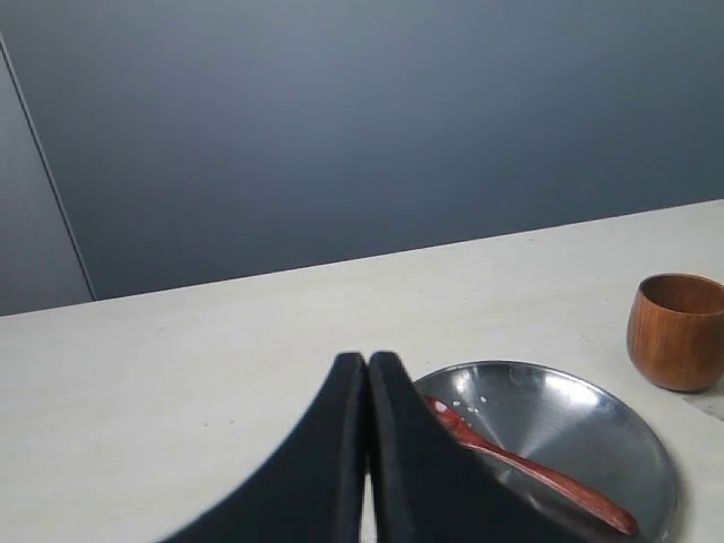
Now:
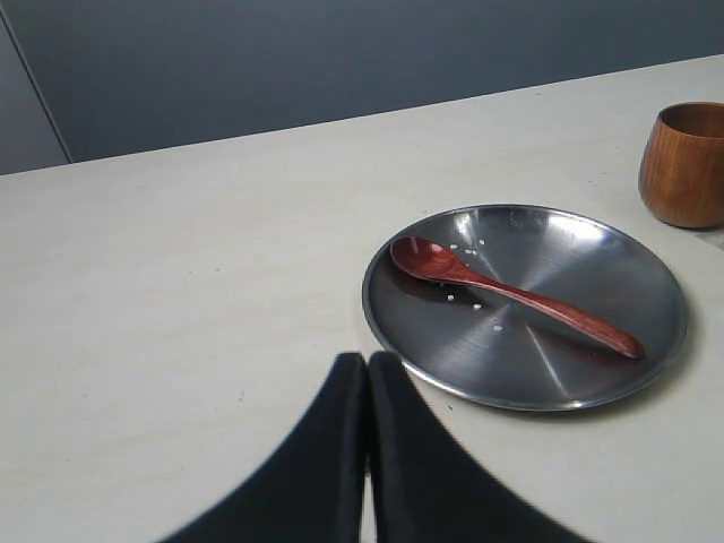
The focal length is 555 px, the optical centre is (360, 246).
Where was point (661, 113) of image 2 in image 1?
[641, 285]
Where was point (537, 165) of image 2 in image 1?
[533, 316]
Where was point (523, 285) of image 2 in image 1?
[522, 449]
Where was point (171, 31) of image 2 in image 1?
[195, 170]
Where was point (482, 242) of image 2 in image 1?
[483, 399]
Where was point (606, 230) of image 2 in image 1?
[599, 392]
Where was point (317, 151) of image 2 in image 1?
[327, 293]
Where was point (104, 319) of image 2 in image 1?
[123, 474]
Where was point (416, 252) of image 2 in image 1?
hidden
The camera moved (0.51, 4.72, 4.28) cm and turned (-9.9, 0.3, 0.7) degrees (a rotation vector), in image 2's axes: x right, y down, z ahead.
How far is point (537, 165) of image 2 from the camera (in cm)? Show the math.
Same point in image 1: (533, 316)
Lens distortion: small
Corrected for the turn = (533, 316) rotated by (9.9, -0.3, -0.7) degrees = (529, 218)
Shift in y = 218 − 165 = 53 px
Pixels from centre = 218 − 246 = -28 px
Depth = (focal length × move down − pixels from centre × move ahead) / shift = (555 × 4.72 − (-28) × 4.28) / 53 = (2619.6 − (-119.84)) / 53 = 2739.44 / 53 = 51.7 cm
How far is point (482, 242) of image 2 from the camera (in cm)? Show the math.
Same point in image 1: (483, 399)
Lens distortion: small
Corrected for the turn = (483, 399) rotated by (9.9, -0.3, -0.7) degrees = (477, 298)
Shift in y = 298 − 242 = 56 px
Pixels from centre = 298 − 246 = 52 px
Depth = (focal length × move down − pixels from centre × move ahead) / shift = (555 × 4.72 − 52 × 4.28) / 56 = (2619.6 − 222.56) / 56 = 2397.04 / 56 = 42.8 cm
